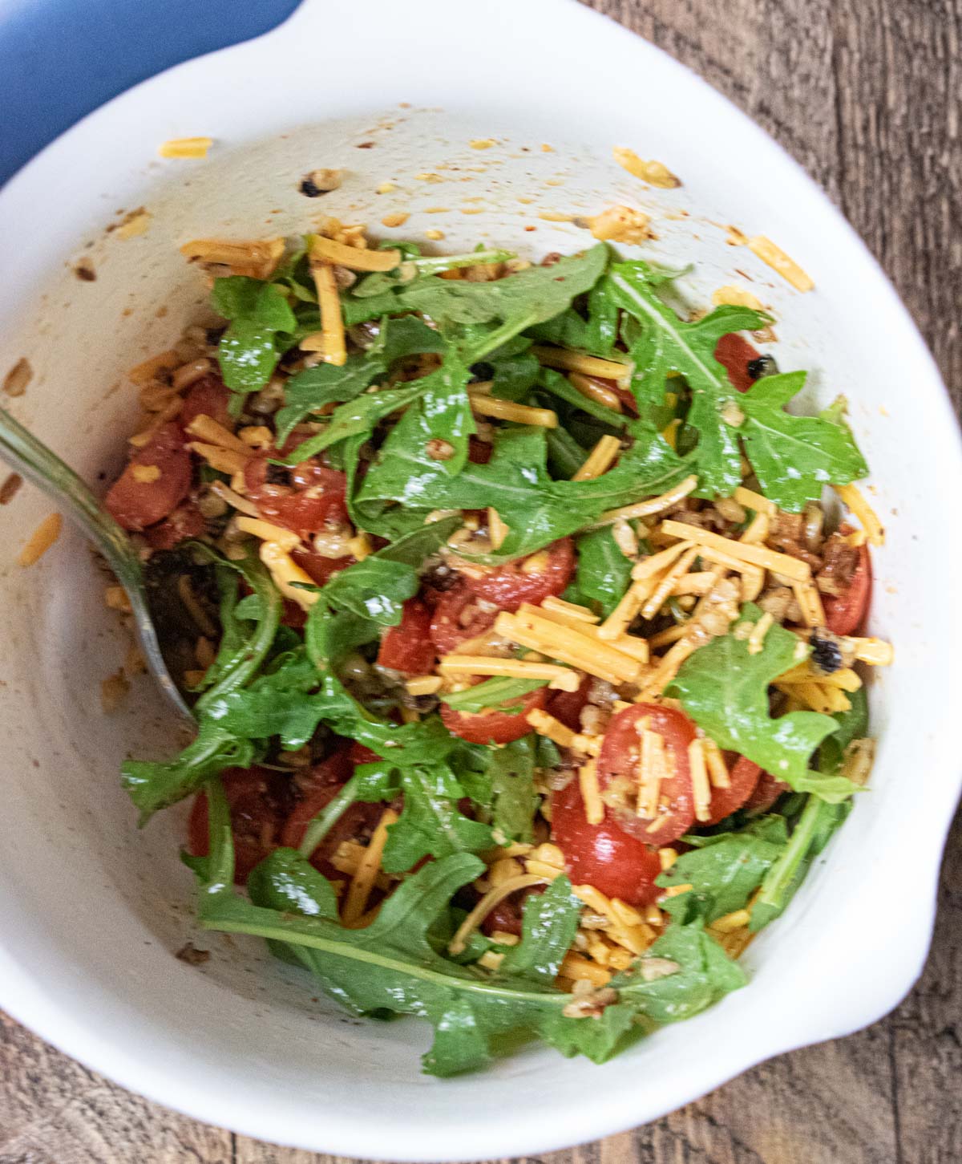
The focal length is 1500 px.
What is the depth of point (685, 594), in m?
0.269
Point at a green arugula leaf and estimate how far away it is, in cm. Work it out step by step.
Location: (518, 487)
Edge pixels: (357, 493), (683, 475)
Span in the image = sqrt((683 - 357)**2 + (493 - 475)**2) = 326 px
Physical span ~ 5.7 cm
Depth = focal length * physical span / span in the image = 1500 * 5.7 / 326 = 26.2 cm
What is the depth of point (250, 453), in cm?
27.9
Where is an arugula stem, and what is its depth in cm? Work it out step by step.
Location: (381, 959)
Edge pixels: (204, 918), (563, 1004)
Span in the image = sqrt((563 - 204)**2 + (1004 - 918)**2) = 369 px
Physical span ~ 6.5 cm
Depth = focal length * physical span / span in the image = 1500 * 6.5 / 369 = 26.4 cm
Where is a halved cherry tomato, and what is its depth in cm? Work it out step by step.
Location: (627, 771)
Edge pixels: (639, 703), (660, 844)
Span in the image = sqrt((660 - 639)**2 + (844 - 703)**2) = 143 px
Physical span ~ 2.5 cm
Depth = focal length * physical span / span in the image = 1500 * 2.5 / 143 = 26.2 cm
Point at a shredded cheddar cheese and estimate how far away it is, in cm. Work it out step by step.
Location: (741, 551)
Edge pixels: (662, 524), (811, 574)
Span in the image = sqrt((811 - 662)**2 + (574 - 524)**2) = 157 px
Physical span ~ 2.7 cm
Depth = focal length * physical span / span in the image = 1500 * 2.7 / 157 = 25.8 cm
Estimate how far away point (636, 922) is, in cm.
26.7
